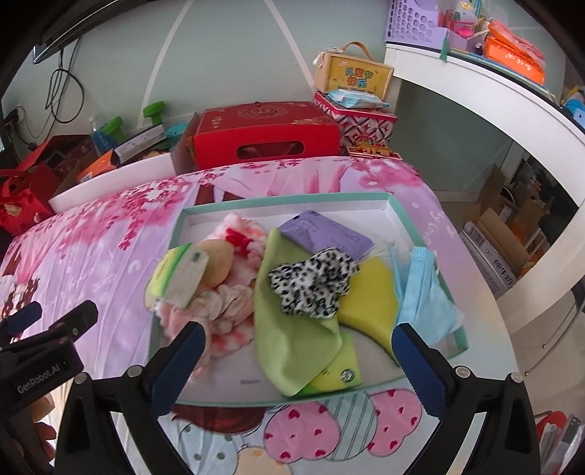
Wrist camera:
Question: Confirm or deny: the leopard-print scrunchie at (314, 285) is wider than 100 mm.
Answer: Nope.

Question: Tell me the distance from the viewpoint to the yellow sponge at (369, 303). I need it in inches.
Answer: 7.3 in.

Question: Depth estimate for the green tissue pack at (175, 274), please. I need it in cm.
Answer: 14.3 cm.

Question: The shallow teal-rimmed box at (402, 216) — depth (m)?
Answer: 0.274 m.

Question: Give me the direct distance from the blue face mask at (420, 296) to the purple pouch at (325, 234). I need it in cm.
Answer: 12.4 cm.

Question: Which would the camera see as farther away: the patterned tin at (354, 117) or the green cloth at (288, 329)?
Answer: The patterned tin.

